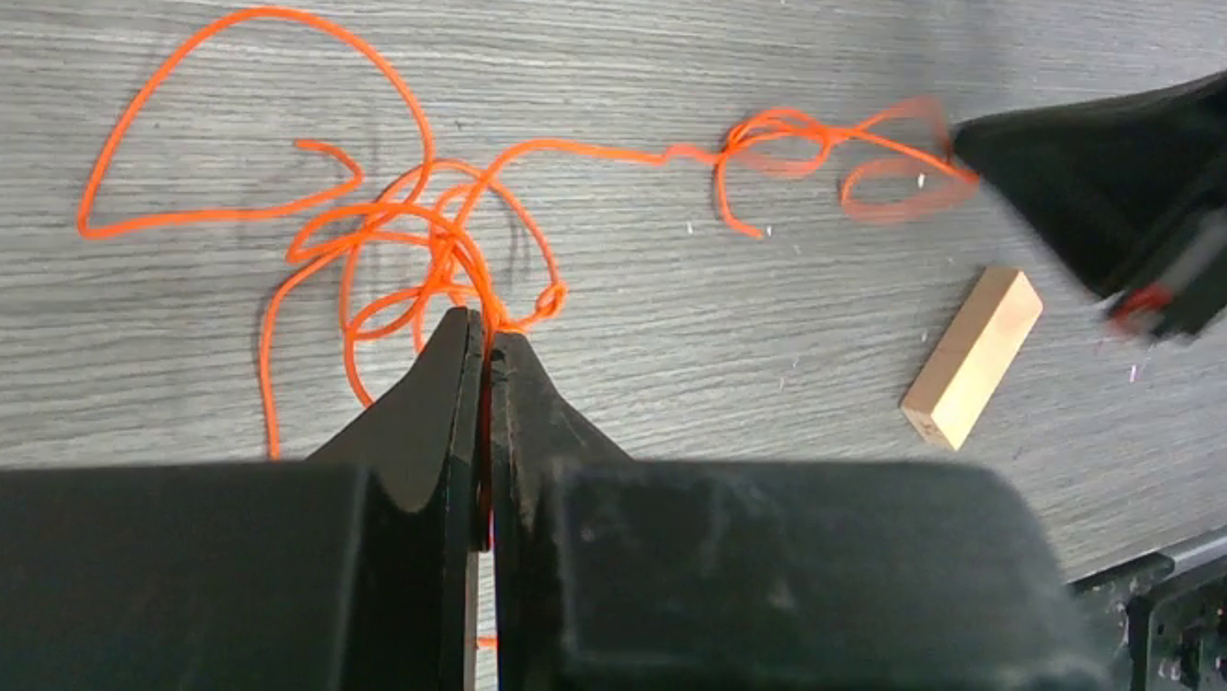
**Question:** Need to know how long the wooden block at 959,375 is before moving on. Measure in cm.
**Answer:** 7.7

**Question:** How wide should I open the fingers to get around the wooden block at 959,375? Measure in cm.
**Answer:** 2.8

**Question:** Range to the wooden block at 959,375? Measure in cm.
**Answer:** 30.9

